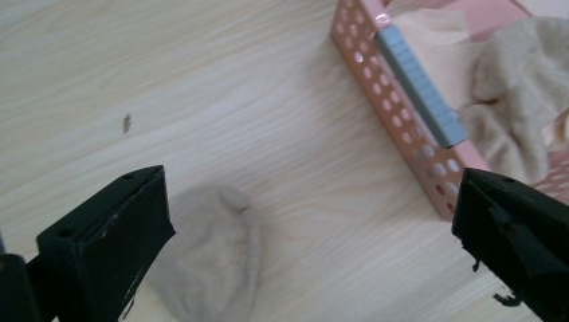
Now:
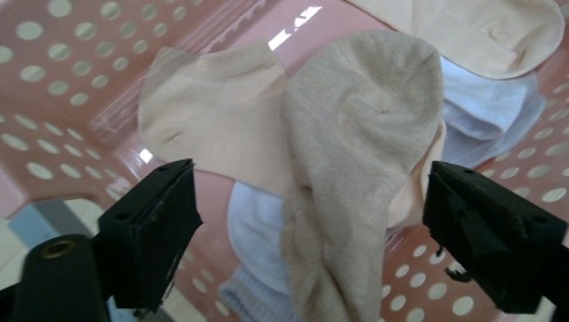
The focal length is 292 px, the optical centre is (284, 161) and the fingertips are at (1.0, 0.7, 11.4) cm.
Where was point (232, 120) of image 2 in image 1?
[431, 54]
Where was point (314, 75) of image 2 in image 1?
[513, 32]
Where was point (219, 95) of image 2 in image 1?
[424, 37]
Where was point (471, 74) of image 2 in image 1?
out of view
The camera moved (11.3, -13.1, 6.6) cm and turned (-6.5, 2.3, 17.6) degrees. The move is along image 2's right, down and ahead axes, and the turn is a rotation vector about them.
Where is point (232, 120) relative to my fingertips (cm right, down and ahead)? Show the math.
In image 1: (431, 54)
Lens distortion: small
Corrected for the turn = (431, 54) rotated by (6.5, -2.3, -17.6) degrees = (379, -23)
Parallax in x = 379 − 232 = 147 px
Pixels from centre = 379 − 284 = 95 px
Depth = (focal length × move right − pixels from centre × move ahead) / parallax = (292 × 11.3 − 95 × 6.6) / 147 = (3299.6 − 627) / 147 = 2672.6 / 147 = 18.2 cm
Right of the camera = (x − centre x) × depth / focal length = (232 − 284) × 18.2 / 292 = -3.2 cm
Down from the camera = (y − centre y) × depth / focal length = (120 − 161) × 18.2 / 292 = -2.6 cm
Offset = (right, down, depth) − fingertips = (-3.2, -2.6, 18.2) − (1.0, 0.7, 11.4) = (-4.2, -3.3, 6.8) cm
Between the fingers? no
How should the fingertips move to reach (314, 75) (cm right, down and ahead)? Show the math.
In image 1: (513, 32)
Lens distortion: small
Corrected for the turn = (513, 32) rotated by (6.5, -2.3, -17.6) degrees = (454, -71)
Parallax in y = -71 − 75 = -146 px
Pixels from centre = -71 − 161 = -232 px
Depth = (focal length × move down − pixels from centre × move ahead) / parallax = (292 × (-13.1) − (-232) × 6.6) / (-146) = (-3825.2 − (-1531.2)) / (-146) = -2294 / (-146) = 15.7 cm
Right of the camera = (x − centre x) × depth / focal length = (314 − 284) × 15.7 / 292 = 1.6 cm
Down from the camera = (y − centre y) × depth / focal length = (75 − 161) × 15.7 / 292 = -4.6 cm
Offset = (right, down, depth) − fingertips = (1.6, -4.6, 15.7) − (1.0, 0.7, 11.4) = (0.6, -5.3, 4.3) cm
Between the fingers? no
